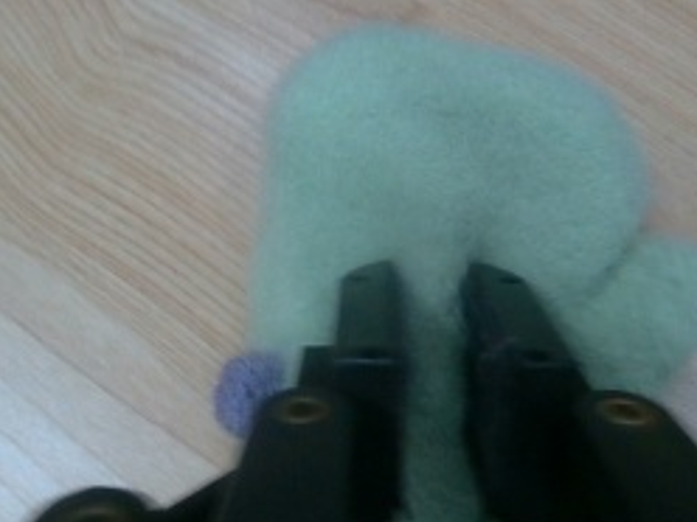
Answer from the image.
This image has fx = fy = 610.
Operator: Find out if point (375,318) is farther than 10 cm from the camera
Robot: nope
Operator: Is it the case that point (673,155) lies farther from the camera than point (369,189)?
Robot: yep
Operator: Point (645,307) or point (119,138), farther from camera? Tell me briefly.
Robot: Of point (645,307) and point (119,138), the one with the larger depth is point (119,138).
